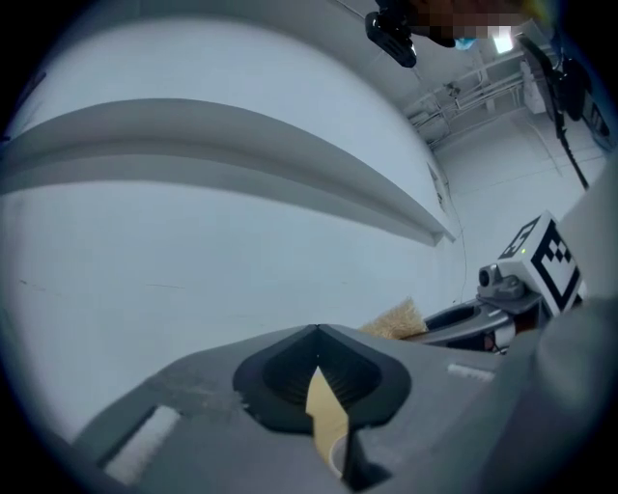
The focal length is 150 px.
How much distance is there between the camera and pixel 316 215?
19.94 inches

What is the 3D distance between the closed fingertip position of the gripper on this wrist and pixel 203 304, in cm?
34.0

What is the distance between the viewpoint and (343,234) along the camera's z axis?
56.4 cm

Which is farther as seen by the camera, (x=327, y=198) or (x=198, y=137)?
(x=327, y=198)

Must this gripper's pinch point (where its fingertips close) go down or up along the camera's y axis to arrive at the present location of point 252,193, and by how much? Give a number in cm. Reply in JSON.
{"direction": "up", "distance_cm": 22.0}

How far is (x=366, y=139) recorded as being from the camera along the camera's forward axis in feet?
1.663

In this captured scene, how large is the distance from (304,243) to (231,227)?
22.4 cm

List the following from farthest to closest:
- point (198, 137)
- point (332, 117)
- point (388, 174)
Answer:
point (388, 174)
point (332, 117)
point (198, 137)

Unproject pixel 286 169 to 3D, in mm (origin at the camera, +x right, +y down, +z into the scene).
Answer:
(-89, -280, 463)

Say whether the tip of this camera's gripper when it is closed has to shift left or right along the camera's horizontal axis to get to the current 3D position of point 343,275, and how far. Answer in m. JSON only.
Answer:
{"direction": "right", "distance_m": 0.109}

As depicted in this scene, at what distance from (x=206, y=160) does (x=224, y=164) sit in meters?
0.056

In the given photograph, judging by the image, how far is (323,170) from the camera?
1.627ft

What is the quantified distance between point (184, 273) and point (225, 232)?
145 mm

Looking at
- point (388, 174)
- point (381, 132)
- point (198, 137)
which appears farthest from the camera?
point (381, 132)

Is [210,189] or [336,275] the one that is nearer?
[210,189]

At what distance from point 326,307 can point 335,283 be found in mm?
91

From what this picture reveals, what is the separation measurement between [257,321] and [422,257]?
1259 millimetres

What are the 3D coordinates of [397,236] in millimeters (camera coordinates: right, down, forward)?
(519, -80, 815)

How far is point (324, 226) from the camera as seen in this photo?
521 mm

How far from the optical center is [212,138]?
1.009ft

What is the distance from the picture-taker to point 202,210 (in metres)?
0.319

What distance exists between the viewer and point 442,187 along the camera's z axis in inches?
59.32

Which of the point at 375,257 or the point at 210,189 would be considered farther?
the point at 375,257

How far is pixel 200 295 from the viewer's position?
29.5cm

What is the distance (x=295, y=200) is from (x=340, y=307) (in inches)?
16.25

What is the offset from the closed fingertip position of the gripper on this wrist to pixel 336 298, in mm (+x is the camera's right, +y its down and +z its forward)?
(80, 123, 398)

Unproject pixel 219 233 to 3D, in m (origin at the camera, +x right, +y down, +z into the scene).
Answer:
(-0.238, -0.041, 0.339)
